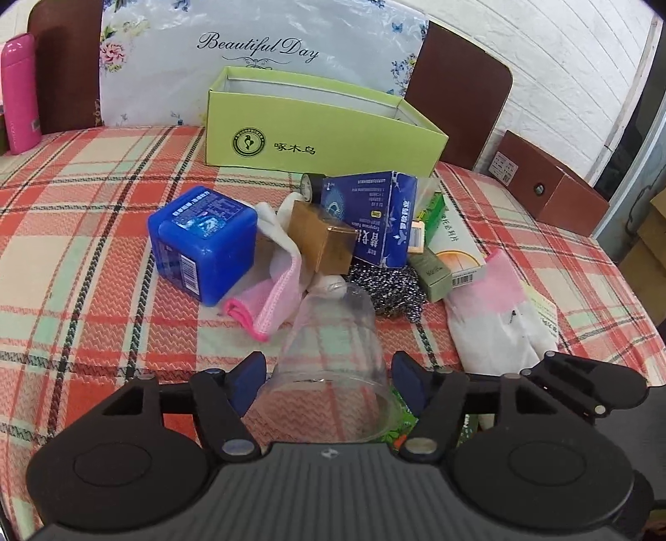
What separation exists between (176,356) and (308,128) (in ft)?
0.841

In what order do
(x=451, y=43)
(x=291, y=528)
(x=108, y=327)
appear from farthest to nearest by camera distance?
(x=451, y=43)
(x=108, y=327)
(x=291, y=528)

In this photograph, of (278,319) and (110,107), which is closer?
(278,319)

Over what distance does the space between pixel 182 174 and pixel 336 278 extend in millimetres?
210

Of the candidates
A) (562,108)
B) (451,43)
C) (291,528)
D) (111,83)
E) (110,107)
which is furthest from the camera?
(562,108)

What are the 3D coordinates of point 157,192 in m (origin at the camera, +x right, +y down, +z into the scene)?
(-0.168, -0.088, 0.261)

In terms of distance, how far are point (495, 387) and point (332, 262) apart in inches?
5.23

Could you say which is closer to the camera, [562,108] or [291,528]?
[291,528]

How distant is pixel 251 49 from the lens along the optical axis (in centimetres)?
33.5

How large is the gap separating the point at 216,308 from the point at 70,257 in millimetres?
138

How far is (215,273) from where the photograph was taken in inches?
7.04

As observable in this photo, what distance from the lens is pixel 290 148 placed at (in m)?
0.315

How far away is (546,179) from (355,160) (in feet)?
1.259

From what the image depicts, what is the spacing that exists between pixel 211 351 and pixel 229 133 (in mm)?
228

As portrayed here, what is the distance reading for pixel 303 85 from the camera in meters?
0.389

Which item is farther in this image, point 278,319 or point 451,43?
point 451,43

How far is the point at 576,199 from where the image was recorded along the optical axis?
1.484 feet

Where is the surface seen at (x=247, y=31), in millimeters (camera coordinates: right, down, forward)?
(-113, -345, 313)

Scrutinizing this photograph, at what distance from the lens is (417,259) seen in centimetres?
23.0

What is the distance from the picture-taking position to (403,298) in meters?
0.214

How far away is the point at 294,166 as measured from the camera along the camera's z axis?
1.096 feet

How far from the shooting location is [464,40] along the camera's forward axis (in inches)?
14.27

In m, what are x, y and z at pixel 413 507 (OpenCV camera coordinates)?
(0.015, 0.040, 0.043)
